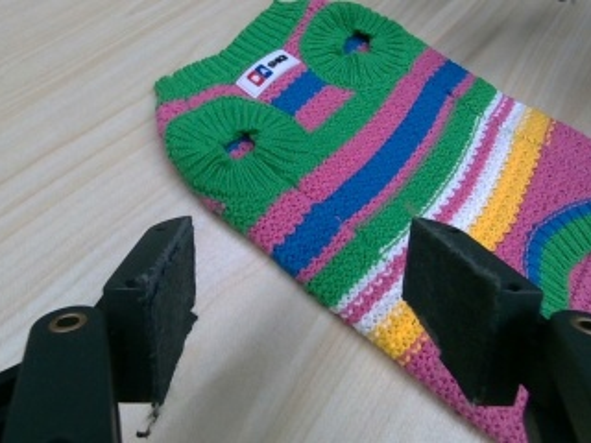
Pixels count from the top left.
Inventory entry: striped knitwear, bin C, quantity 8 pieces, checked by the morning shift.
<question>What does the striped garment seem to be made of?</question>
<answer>Knitted yarn</answer>
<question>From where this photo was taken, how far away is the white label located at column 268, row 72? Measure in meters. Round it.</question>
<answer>0.21 meters.</answer>
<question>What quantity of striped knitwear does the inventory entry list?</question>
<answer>8 pieces</answer>
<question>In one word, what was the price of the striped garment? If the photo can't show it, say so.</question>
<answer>Unknown</answer>
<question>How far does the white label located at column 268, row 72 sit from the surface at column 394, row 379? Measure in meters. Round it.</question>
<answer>0.15 meters.</answer>
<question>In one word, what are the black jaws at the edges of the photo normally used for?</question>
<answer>Gripping</answer>
